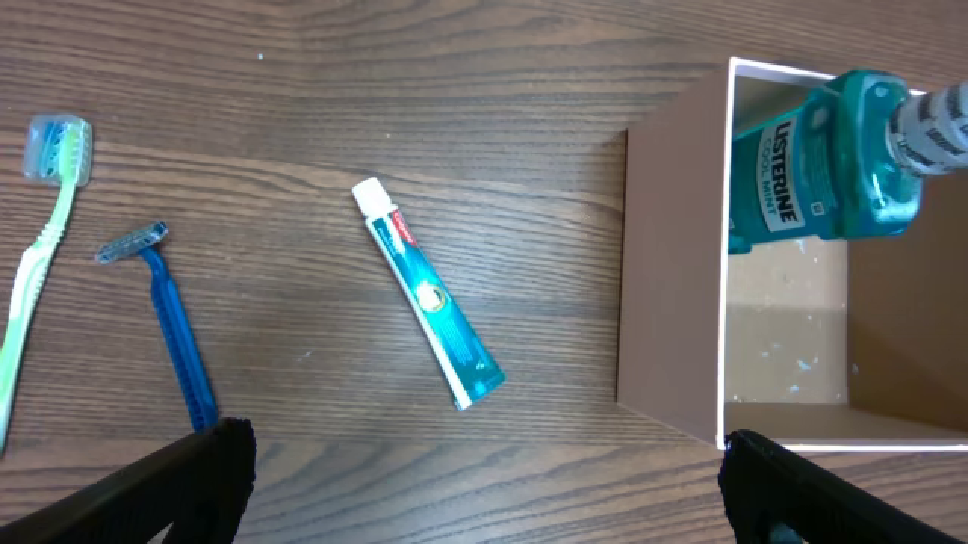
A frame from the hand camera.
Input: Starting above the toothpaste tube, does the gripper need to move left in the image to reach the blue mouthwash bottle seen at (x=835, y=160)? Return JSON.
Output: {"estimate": "no"}
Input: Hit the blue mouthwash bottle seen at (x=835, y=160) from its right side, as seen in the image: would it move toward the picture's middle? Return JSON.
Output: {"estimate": "yes"}
